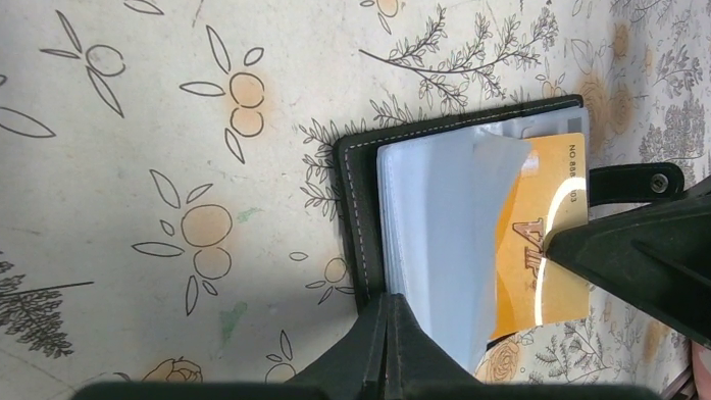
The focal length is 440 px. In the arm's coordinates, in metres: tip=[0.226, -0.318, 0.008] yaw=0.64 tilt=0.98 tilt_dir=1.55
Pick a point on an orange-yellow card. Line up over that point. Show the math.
Orange-yellow card: pixel (547, 201)
Going straight down, the gripper lands at: (377, 297)
Error right in the image: about 0.080 m
Error up in the image: about 0.032 m
Image right, in the arm's axes = (cos(yaw), sin(yaw)) = (cos(0.64), sin(0.64)) = (0.802, 0.597)
Image up, in the arm's axes = (-sin(yaw), cos(yaw)) = (-0.597, 0.802)
Move = error right * image right + error up * image up = 0.080 * (0.802, 0.597) + 0.032 * (-0.597, 0.802) = (0.045, 0.073) m
New position = tip + move = (0.226, -0.318) + (0.045, 0.073) = (0.271, -0.245) m
Distance to move = sqrt(0.045^2 + 0.073^2) = 0.086 m
Lined up to begin with (within 0.02 m)? 0.086 >= 0.02, so no
